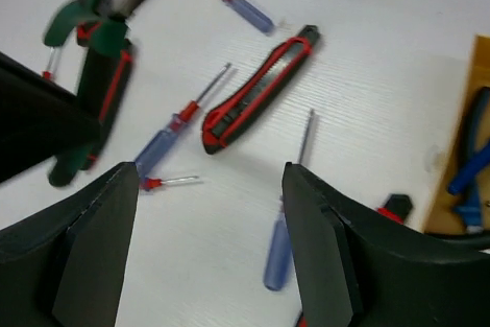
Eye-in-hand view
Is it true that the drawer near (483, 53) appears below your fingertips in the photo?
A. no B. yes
A.
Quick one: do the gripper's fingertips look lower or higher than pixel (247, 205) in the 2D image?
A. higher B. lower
A.
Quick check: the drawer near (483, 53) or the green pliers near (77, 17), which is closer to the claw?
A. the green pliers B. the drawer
A.
